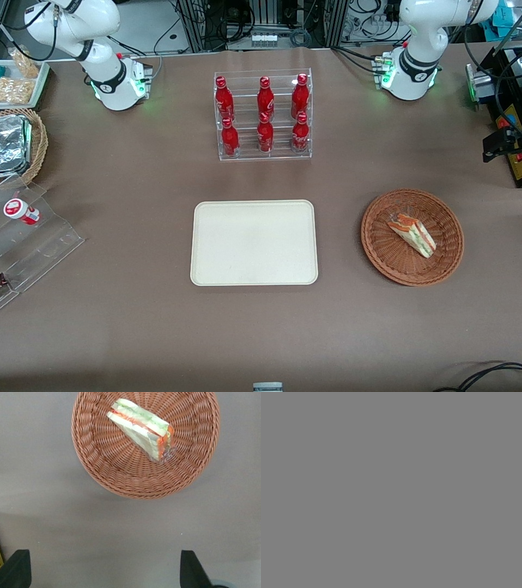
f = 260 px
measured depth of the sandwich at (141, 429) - 0.443 metres
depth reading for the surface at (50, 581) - 0.665 metres
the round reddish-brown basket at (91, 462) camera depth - 0.524 metres
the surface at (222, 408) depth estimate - 0.539 metres
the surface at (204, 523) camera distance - 0.624 metres
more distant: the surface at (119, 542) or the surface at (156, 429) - The surface at (119, 542)
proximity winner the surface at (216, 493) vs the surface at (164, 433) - The surface at (164, 433)
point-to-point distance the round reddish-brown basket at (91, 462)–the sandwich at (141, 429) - 0.137 metres
